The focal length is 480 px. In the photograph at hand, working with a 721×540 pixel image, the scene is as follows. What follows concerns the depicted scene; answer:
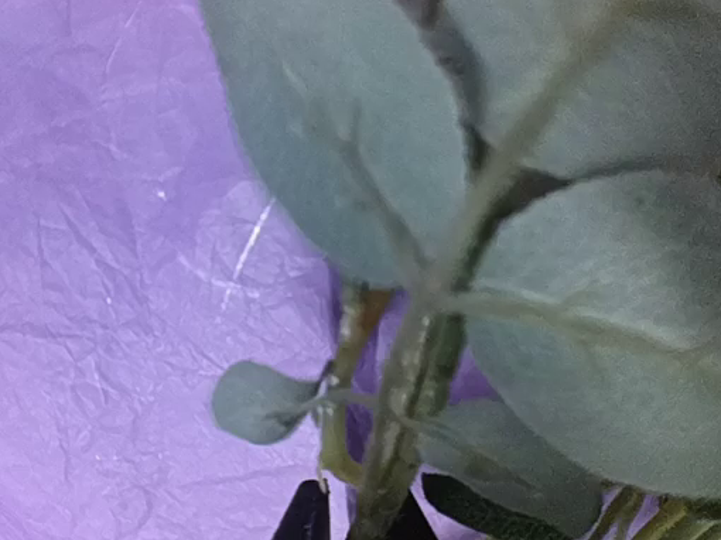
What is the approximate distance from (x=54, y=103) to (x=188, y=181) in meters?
0.038

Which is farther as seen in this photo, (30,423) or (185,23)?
(30,423)

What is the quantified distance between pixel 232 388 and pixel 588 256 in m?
0.085

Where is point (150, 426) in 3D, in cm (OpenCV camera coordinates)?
(-5.3, 4.0, 11.0)

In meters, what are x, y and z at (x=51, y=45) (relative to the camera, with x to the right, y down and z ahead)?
(-0.068, -0.049, 0.083)

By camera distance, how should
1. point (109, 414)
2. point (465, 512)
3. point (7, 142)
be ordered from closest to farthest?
point (465, 512)
point (7, 142)
point (109, 414)

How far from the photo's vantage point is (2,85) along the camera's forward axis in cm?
8.5

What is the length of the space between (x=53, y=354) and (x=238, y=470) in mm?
56

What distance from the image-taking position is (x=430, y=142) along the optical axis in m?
0.044

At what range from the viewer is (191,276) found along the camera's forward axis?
9.7 cm

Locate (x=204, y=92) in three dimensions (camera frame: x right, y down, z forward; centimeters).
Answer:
(-3.0, -3.4, 8.5)

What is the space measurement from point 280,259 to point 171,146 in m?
0.032

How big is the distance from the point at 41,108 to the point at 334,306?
0.079 m

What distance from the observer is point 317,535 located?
7.2 cm

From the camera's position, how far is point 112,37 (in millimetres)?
82

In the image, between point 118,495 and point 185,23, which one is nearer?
point 185,23

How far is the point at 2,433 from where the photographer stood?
0.113m

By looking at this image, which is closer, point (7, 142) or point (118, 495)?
point (7, 142)

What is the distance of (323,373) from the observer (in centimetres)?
9.8

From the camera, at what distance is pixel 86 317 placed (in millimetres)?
102

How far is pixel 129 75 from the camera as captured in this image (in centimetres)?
8.5

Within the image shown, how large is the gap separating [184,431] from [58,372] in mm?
37

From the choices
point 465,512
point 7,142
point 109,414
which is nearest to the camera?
point 465,512
